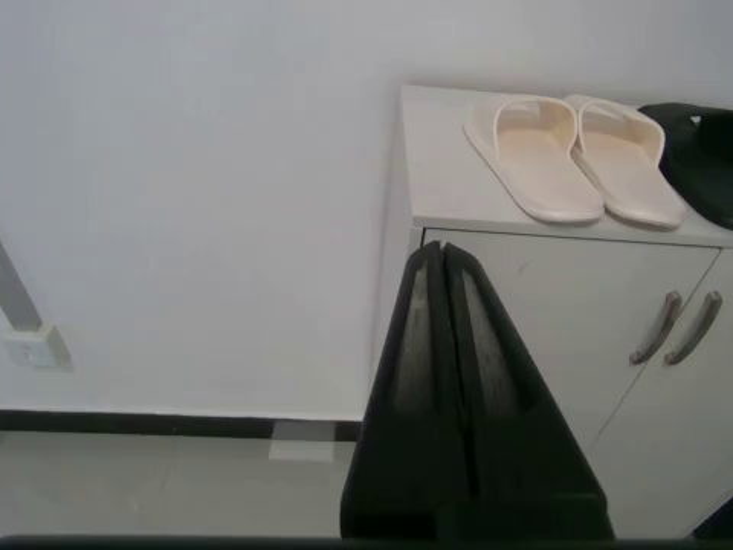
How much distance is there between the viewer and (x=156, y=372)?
0.995 m

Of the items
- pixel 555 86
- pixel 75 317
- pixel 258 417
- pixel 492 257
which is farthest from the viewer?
pixel 258 417

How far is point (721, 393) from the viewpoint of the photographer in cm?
55.8

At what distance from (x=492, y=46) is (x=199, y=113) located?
0.391 meters

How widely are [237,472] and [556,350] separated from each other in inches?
31.91

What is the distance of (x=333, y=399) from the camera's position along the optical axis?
1057 millimetres

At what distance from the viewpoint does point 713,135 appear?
1.650 feet

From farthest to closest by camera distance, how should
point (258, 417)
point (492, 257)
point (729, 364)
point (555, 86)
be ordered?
point (258, 417)
point (555, 86)
point (729, 364)
point (492, 257)

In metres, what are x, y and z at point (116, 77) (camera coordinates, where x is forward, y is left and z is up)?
(0.648, 0.313, 0.248)

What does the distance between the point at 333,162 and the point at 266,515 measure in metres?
0.736

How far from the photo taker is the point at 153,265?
828mm

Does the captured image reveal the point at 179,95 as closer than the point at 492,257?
No

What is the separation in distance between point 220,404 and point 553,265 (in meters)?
0.834

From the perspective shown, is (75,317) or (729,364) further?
(75,317)

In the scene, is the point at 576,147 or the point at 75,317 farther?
the point at 75,317

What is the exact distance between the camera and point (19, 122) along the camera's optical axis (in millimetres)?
688

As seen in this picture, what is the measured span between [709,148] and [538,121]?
19.1 cm

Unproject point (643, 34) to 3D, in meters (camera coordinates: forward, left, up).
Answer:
(0.615, -0.356, 0.309)

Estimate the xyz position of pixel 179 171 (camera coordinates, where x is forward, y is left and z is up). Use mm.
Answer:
(726, 264, 146)

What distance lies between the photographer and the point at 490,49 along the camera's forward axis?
626mm

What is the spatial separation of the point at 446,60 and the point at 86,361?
33.17 inches

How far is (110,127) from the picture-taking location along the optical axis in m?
0.689

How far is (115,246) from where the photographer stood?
806 mm
